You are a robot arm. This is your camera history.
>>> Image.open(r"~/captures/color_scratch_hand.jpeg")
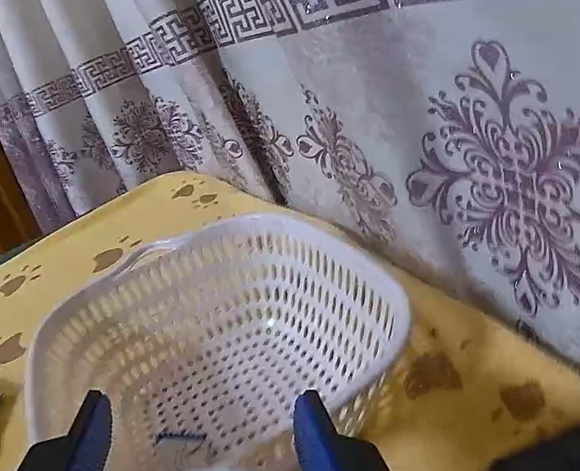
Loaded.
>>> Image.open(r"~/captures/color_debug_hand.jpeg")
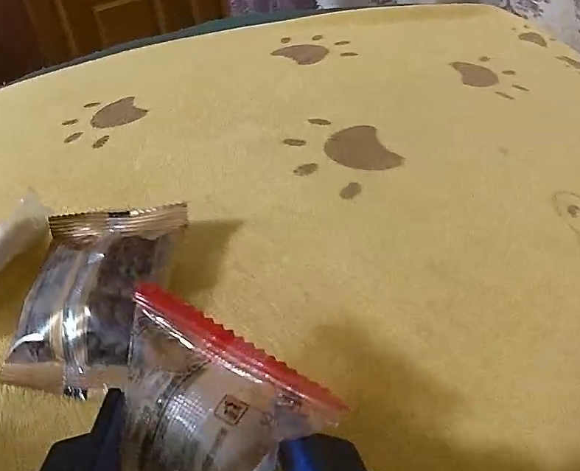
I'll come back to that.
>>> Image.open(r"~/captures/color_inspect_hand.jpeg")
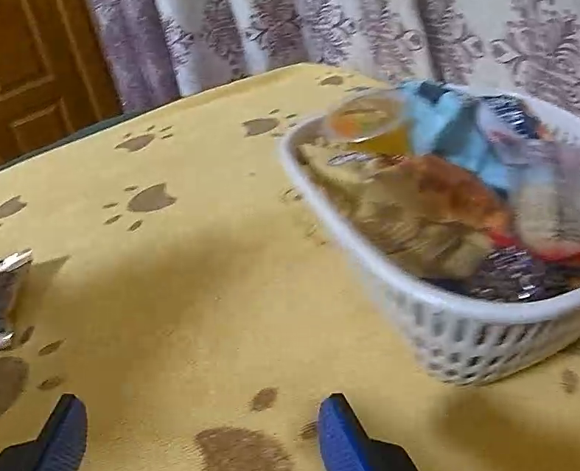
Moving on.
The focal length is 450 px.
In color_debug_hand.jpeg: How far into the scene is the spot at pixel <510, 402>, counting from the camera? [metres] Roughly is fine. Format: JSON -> {"answer_m": 0.13}
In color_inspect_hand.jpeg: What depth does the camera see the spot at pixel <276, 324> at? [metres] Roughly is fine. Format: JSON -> {"answer_m": 0.22}
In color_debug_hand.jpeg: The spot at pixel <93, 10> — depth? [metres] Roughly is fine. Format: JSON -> {"answer_m": 1.00}
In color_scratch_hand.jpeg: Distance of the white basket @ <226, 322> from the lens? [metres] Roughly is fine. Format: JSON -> {"answer_m": 0.28}
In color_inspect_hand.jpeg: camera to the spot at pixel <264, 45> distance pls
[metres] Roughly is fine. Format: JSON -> {"answer_m": 0.62}
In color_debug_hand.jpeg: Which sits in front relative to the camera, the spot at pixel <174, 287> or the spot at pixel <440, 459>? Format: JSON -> {"answer": "spot at pixel <440, 459>"}
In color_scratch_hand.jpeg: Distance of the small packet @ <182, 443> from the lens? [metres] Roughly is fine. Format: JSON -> {"answer_m": 0.22}
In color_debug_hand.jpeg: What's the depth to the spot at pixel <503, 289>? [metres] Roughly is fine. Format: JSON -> {"answer_m": 0.17}
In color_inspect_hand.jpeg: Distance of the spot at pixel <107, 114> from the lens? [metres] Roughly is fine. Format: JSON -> {"answer_m": 1.22}
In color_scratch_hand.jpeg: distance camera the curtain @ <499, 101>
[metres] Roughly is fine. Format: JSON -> {"answer_m": 0.20}
